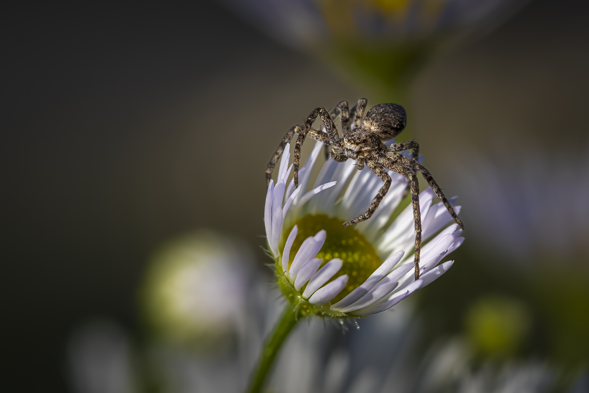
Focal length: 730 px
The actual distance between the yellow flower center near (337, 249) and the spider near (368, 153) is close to 1 centimeter.
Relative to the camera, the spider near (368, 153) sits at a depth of 6 centimeters.
